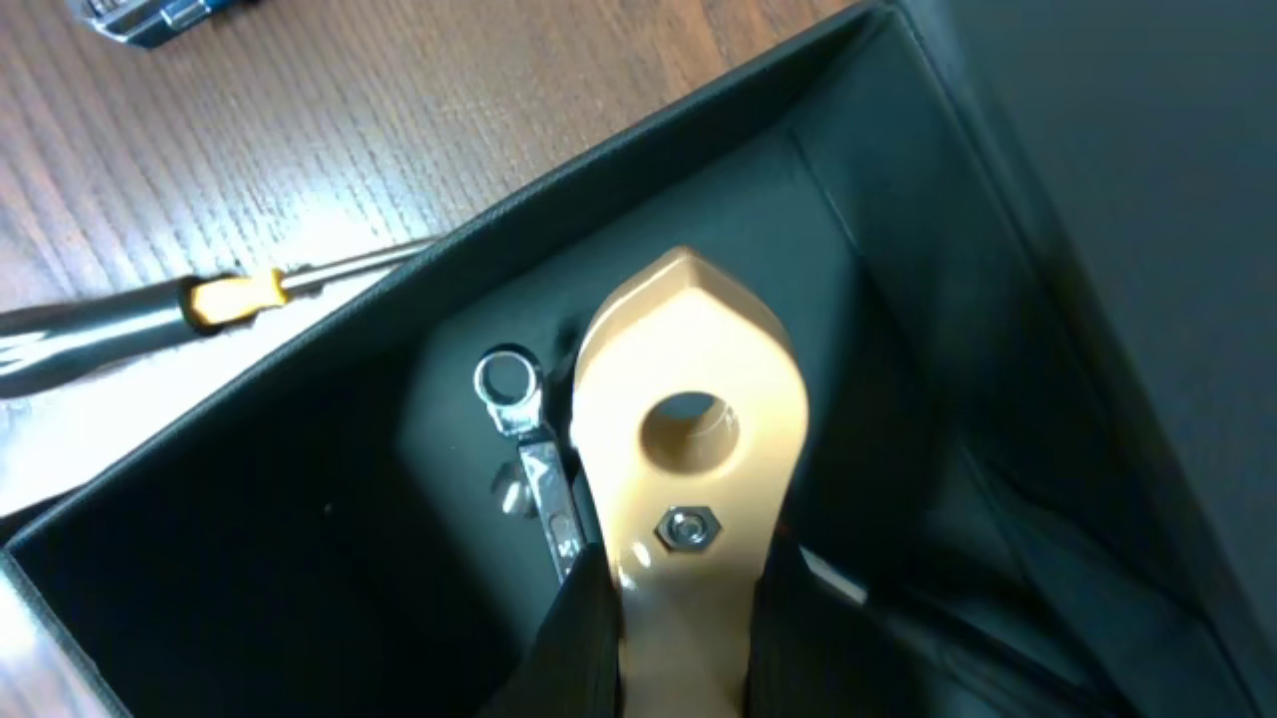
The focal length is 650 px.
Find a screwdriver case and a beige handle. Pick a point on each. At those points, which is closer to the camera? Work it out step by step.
Screwdriver case: at (286, 571), depth ≈ 17.0 cm
Beige handle: at (685, 338), depth ≈ 6.8 cm
Depths: 6.8 < 17.0
Closer: beige handle
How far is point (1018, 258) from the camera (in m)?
0.115
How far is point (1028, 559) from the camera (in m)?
0.186
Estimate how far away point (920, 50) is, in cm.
10.2
